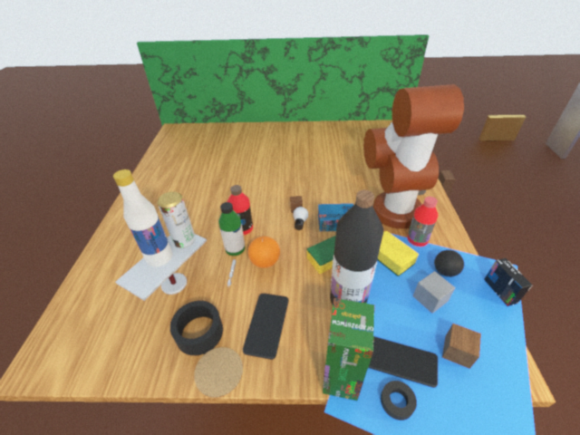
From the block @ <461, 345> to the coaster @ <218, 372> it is 18.8 inches.
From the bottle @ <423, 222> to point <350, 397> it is 17.8 inches.
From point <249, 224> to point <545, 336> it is 61.9 inches.
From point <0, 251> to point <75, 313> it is 72.9 inches.
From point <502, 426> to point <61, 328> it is 35.9 inches.
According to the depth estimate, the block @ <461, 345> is 24.9 inches from the camera.
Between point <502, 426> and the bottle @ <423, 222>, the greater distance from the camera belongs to the bottle @ <423, 222>.
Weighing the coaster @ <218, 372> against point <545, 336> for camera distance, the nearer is the coaster @ <218, 372>.
